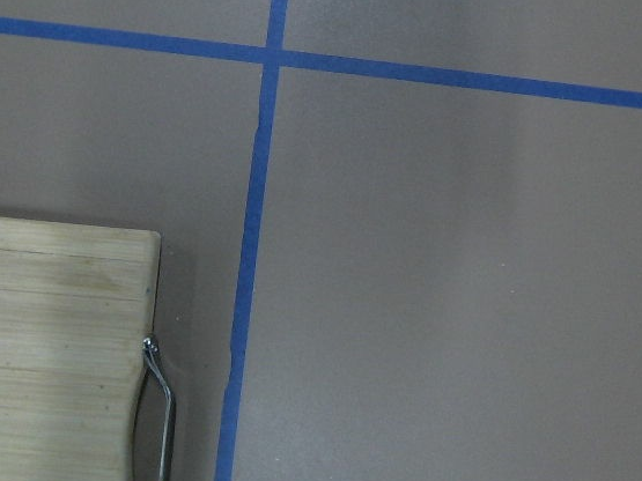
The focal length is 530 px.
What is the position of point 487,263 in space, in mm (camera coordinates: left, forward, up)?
(-106, 337, -14)

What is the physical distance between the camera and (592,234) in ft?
1.11

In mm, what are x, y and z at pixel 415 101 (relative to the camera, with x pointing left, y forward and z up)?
(-60, 338, 89)

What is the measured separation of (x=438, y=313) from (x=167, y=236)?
0.580 feet

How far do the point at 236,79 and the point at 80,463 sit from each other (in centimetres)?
24.8

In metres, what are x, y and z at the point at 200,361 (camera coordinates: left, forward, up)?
(0.074, 0.333, -0.075)

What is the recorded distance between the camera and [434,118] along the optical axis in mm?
338

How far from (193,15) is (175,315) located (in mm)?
188

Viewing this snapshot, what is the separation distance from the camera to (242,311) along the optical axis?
33.4 cm

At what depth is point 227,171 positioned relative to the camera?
336mm

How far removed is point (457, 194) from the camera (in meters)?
0.34

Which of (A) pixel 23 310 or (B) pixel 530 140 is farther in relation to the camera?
(B) pixel 530 140

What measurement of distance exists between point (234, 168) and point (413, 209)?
4.56 inches

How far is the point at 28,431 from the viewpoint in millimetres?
316

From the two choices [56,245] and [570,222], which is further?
[570,222]

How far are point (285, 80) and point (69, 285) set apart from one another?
0.18m

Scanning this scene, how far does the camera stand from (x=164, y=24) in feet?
1.11

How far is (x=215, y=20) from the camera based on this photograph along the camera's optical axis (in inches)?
13.29

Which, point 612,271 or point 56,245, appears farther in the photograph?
point 612,271

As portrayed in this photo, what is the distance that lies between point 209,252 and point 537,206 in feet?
0.69

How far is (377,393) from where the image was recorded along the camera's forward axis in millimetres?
335
